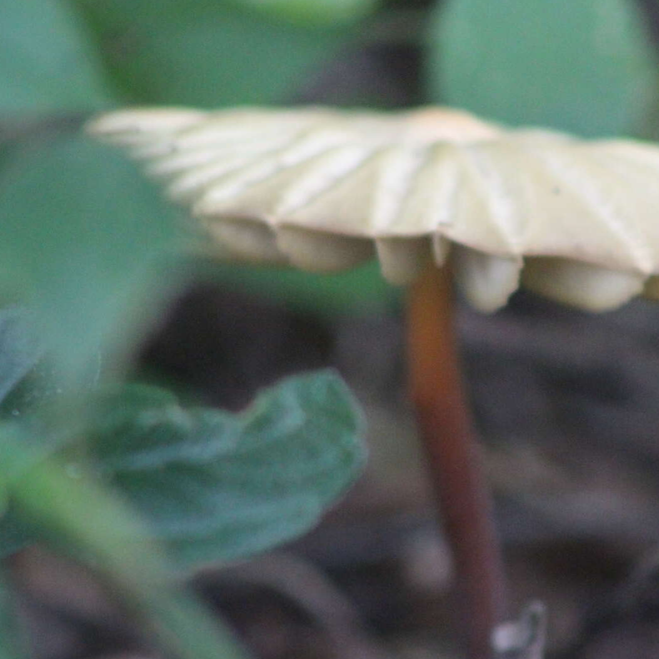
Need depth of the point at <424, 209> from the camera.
Approx. 5.8 in.
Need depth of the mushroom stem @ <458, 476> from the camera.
Approx. 7.0 in.
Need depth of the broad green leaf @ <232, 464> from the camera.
Approx. 5.8 in.
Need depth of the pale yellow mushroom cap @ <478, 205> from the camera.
Approx. 5.9 in.
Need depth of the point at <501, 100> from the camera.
Approx. 7.8 in.
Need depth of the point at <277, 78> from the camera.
Approx. 8.8 in.
